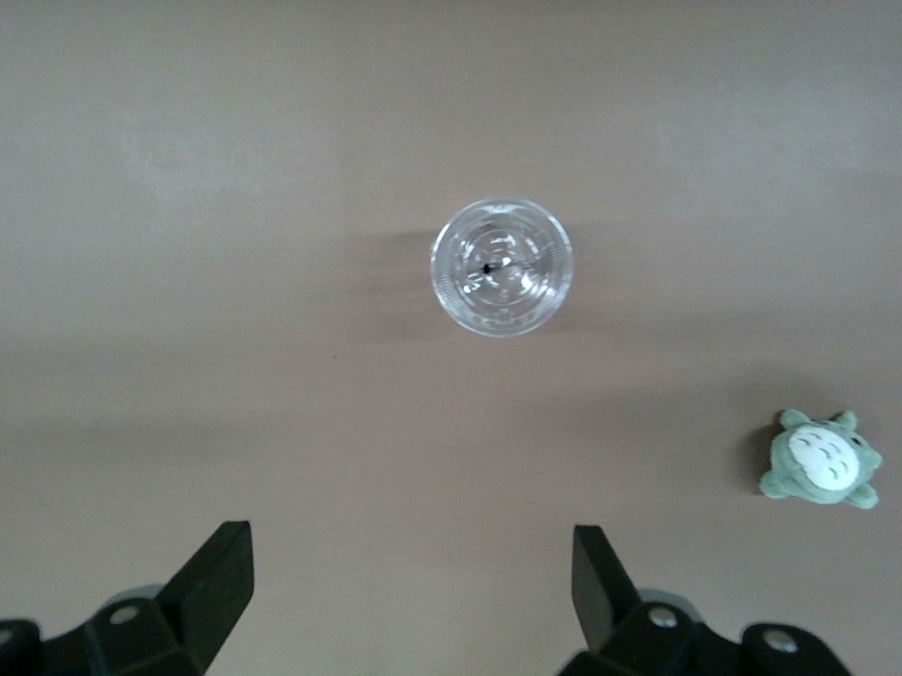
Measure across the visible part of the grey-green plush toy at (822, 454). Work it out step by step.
Real size ≈ 7.8 cm
Edge pixels: (817, 503), (826, 422)
Apparent size = √((826 - 817)² + (503 - 422)²) = 81 px
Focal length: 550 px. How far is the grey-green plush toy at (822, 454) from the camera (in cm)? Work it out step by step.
Depth = focal length · real size / apparent size = 550 · 7.8 / 81 = 53.0 cm
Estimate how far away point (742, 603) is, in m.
0.610
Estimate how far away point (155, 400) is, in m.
0.548
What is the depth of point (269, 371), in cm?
54.2
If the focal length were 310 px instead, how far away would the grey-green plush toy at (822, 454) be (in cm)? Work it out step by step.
Depth = focal length · real size / apparent size = 310 · 7.8 / 81 = 29.9 cm
